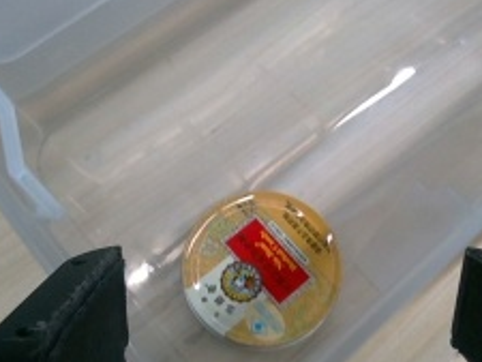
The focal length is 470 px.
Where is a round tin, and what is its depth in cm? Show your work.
Pixel: (262, 268)
Edges: (183, 269), (339, 269)
Size in the image = 339 - 183 = 156 px
True size: about 7.1 cm
Depth = focal length * true size / size in the image = 470 * 7.1 / 156 = 21.4 cm
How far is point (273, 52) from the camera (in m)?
0.27
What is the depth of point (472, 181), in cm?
24.3
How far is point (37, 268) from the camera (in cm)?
22.6
